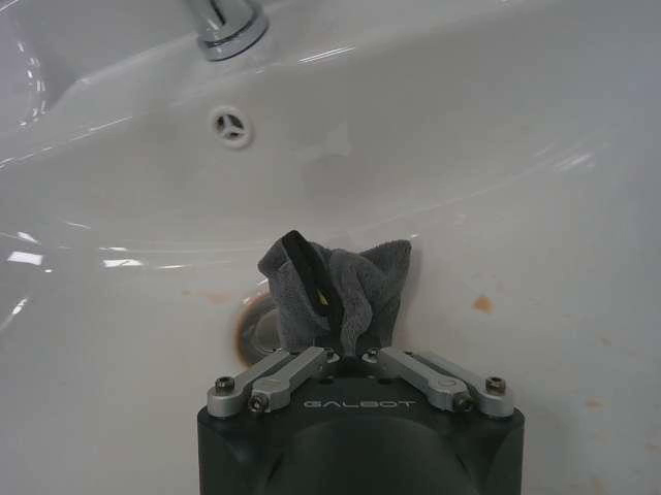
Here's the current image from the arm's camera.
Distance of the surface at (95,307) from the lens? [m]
0.321
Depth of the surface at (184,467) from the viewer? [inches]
9.5
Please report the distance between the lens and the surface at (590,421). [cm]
17.6
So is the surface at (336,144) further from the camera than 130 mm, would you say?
yep
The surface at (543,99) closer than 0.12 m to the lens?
nope
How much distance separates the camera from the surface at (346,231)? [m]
0.277
